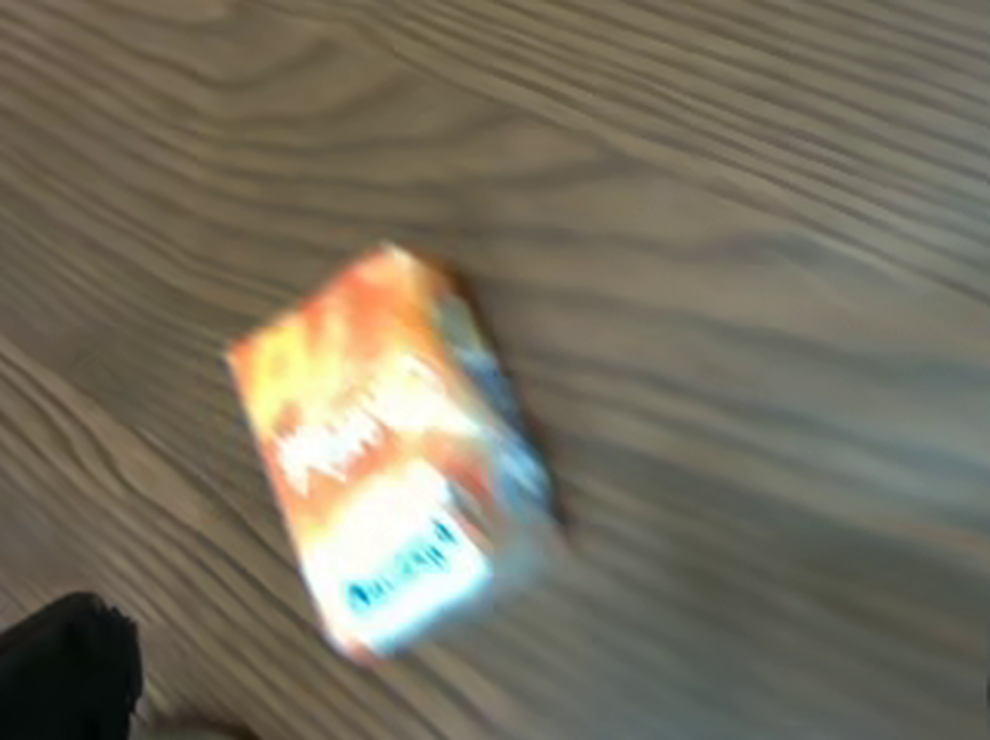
Laterally, the orange packet lies away from the gripper tips by 0.035 meters left.
Along the gripper's pointing direction, the orange packet lies ahead of the fingertips by 0.096 meters.
